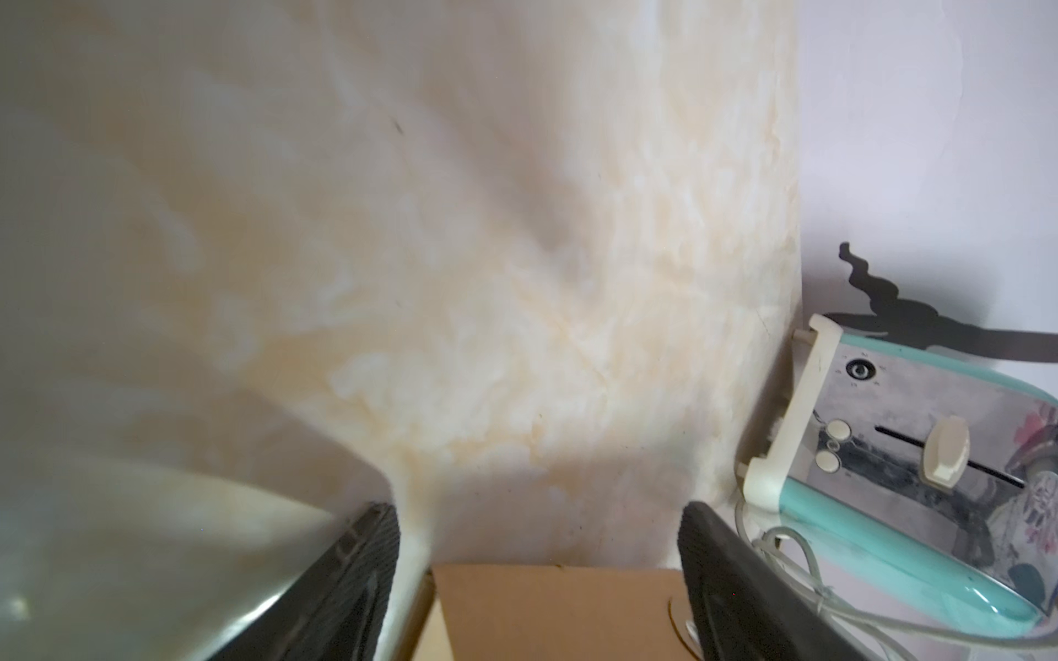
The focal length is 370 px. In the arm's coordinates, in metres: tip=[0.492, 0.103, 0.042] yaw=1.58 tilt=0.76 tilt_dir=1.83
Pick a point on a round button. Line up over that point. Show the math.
Round button: at (828, 462)
Going straight down, the gripper lands at: (482, 480)
Error right in the image ~ 0.287 m
Error up in the image ~ -0.113 m (as if seen from straight overhead; perspective puts the point's pixel above the landing spot)
Image right, in the arm's axes = (cos(yaw), sin(yaw)) = (cos(1.58), sin(1.58)) = (-0.009, 1.000)
Image up, in the arm's axes = (-sin(yaw), cos(yaw)) = (-1.000, -0.009)
Move = error right * image right + error up * image up = 0.287 * (-0.009, 1.000) + (-0.113) * (-1.000, -0.009) = (0.110, 0.288) m
Target = tip + move = (0.492, 0.103) + (0.110, 0.288) = (0.602, 0.391) m
Length of the move = sqrt(0.110**2 + 0.288**2) = 0.308 m
Lined up before moving (within 0.02 m)? 0.308 >= 0.02, so no
